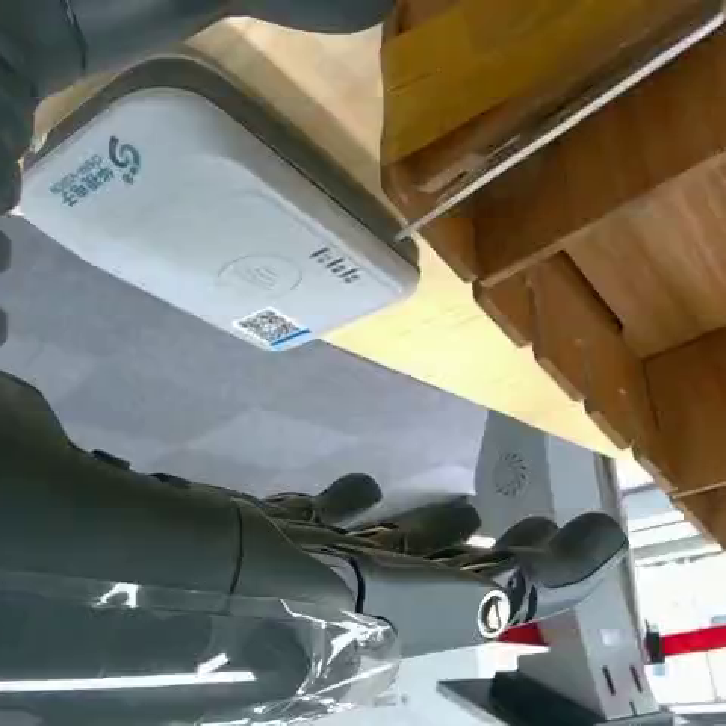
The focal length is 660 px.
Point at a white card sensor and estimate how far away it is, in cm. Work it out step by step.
Pixel: (215, 227)
Edges: (76, 111), (365, 315)
Size in pixels = √((365 − 76)² + (315 − 111)²) = 354 px
Physical size ≈ 12.4 cm
Distance = focal length × physical size / size in pixels = 660 × 12.4 / 354 = 23.1 cm
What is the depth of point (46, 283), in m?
1.486
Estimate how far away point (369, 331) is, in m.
0.342
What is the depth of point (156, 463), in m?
2.510
